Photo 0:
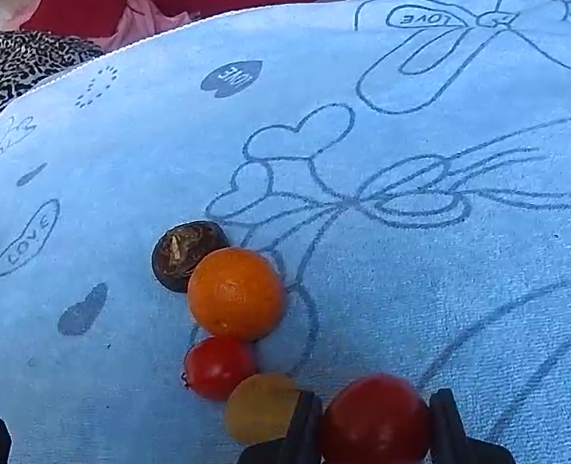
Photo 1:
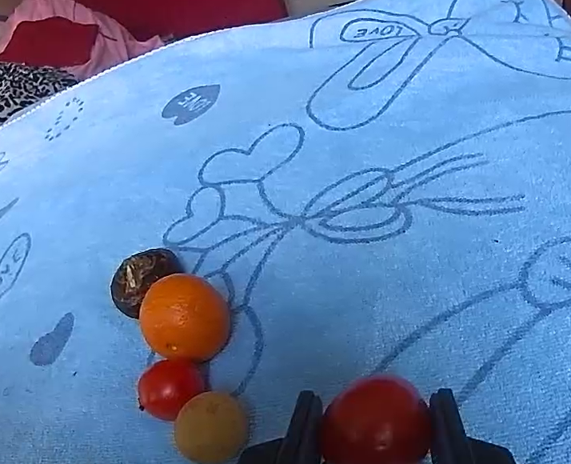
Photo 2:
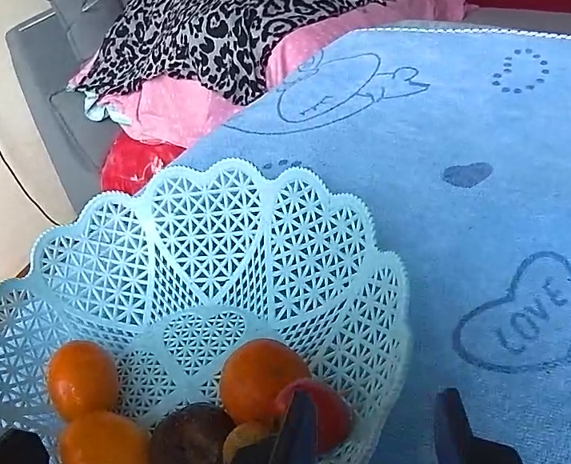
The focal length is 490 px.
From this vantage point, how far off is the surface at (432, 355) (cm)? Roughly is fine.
about 21 centimetres
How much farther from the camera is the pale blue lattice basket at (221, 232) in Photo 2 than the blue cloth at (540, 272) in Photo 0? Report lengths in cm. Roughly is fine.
9 centimetres
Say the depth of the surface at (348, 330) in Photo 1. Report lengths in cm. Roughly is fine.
about 20 centimetres
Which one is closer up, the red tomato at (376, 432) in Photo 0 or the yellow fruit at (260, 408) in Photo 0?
the red tomato
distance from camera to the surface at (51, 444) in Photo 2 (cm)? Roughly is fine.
about 20 centimetres
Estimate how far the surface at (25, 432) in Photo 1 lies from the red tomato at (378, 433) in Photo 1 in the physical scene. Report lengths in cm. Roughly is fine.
about 20 centimetres
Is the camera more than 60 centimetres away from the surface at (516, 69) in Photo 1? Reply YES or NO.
NO
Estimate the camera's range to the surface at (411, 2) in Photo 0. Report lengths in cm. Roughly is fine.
about 46 centimetres
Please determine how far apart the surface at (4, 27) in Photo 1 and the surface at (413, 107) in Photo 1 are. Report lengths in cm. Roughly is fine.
about 261 centimetres
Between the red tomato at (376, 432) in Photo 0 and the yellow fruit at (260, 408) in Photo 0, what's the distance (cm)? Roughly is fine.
about 6 centimetres
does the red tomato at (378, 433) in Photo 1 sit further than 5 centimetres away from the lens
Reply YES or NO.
YES
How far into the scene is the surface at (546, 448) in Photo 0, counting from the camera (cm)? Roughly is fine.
about 13 centimetres
